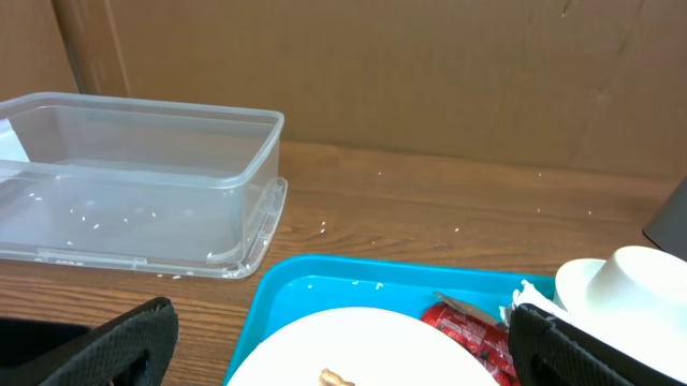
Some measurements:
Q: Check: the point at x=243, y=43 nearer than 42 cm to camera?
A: no
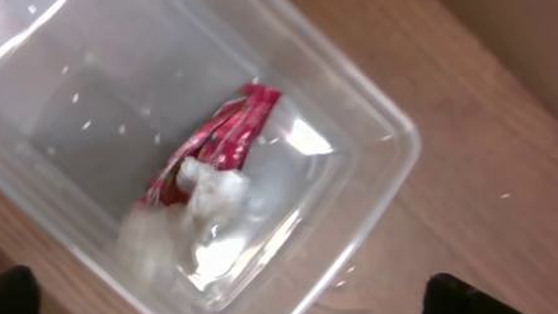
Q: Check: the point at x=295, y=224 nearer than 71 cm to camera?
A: yes
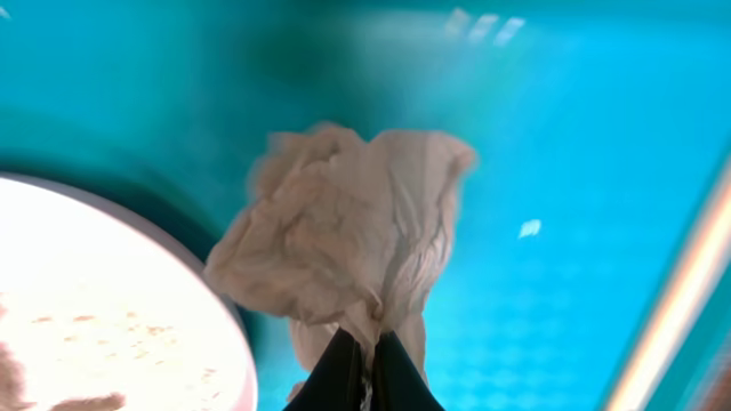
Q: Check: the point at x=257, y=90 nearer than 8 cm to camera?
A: no
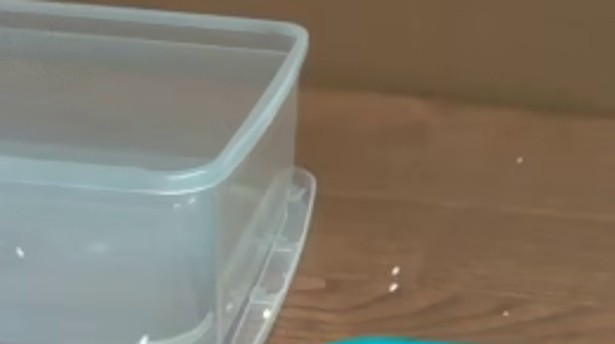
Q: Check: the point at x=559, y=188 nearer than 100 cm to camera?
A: yes
